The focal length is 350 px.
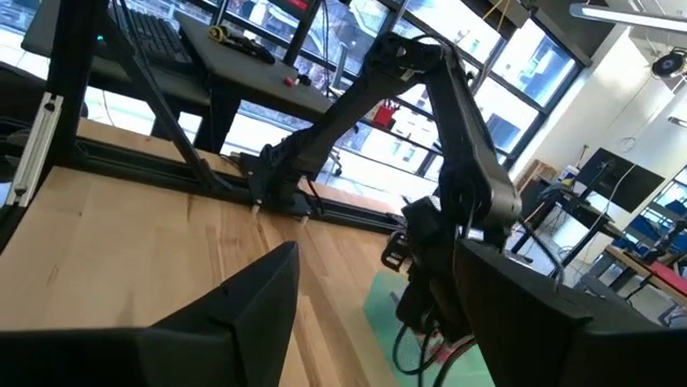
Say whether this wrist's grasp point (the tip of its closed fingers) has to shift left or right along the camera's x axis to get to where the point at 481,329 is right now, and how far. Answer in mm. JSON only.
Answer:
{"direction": "right", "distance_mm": 23}

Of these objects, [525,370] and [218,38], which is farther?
[218,38]

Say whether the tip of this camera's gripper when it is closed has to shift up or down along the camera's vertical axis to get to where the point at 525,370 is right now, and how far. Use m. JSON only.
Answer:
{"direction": "down", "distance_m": 0.018}

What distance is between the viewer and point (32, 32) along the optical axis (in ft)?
2.23

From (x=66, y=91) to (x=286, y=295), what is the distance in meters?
0.55

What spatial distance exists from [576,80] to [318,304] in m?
4.24

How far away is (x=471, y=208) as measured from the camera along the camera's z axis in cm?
32.9

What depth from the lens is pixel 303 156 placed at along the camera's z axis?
647mm

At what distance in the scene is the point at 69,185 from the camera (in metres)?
0.48

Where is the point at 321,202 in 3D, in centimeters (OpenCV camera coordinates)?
(-6.5, 2.0, 77.9)

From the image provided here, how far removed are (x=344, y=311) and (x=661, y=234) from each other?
3.28 metres

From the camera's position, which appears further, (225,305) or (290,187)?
(290,187)

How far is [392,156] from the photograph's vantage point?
3.72 meters

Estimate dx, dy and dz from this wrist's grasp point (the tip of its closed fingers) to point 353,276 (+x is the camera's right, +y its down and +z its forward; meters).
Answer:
(-0.005, 0.134, 0.533)

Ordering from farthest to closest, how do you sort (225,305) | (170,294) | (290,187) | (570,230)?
(570,230)
(290,187)
(170,294)
(225,305)

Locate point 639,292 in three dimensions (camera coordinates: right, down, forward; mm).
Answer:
(1695, 583, 2025)

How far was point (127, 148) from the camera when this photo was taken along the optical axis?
23.19 inches

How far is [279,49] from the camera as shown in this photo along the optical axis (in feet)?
10.24

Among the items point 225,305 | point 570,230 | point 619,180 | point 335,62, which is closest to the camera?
point 225,305

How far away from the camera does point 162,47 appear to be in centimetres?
91.3

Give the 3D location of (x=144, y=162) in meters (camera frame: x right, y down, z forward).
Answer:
(-0.353, -0.053, 0.591)

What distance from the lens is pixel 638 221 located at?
109.15 inches

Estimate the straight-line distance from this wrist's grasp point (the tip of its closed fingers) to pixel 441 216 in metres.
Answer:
0.27

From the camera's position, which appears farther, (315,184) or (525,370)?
(315,184)

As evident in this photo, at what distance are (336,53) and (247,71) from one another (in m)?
2.72

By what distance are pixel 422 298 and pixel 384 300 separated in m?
0.18

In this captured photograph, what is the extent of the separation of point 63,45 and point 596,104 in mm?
4418
